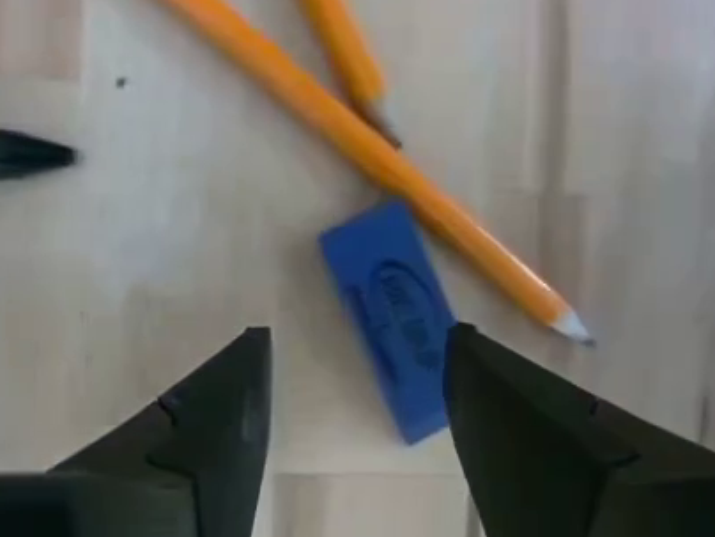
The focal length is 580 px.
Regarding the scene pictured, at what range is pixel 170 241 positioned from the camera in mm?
124

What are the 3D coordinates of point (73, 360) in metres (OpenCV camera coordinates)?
(-0.062, 0.020, 0.121)

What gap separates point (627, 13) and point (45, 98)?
13.4cm

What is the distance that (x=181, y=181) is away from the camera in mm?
123

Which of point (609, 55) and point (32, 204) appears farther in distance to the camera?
point (609, 55)

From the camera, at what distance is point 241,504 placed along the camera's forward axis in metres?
0.08

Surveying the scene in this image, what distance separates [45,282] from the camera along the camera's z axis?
0.392 feet

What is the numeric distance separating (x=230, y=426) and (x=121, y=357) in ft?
0.21

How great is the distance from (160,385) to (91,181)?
0.05m

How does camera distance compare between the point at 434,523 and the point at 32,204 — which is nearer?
the point at 32,204

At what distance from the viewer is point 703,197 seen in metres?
0.15

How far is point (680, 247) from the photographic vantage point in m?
0.15

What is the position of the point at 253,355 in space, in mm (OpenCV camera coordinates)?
(-17, 14, 91)

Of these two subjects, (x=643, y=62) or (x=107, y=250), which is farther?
(x=643, y=62)

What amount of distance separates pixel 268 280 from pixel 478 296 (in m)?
0.05

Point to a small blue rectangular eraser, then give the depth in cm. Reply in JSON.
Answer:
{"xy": [388, 318], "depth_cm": 12.1}

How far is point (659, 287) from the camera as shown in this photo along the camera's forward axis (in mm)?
146

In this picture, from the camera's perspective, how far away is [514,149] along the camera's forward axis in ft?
0.45
